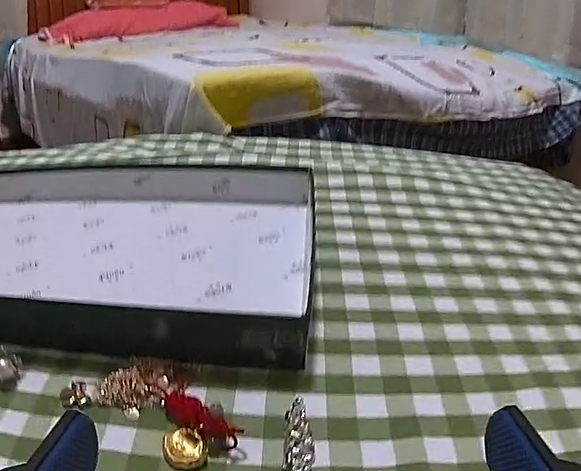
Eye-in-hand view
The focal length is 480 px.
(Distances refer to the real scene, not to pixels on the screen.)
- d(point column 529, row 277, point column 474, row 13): 66.7 in.
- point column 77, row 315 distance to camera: 8.7 in.
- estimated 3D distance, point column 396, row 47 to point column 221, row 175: 47.6 in.
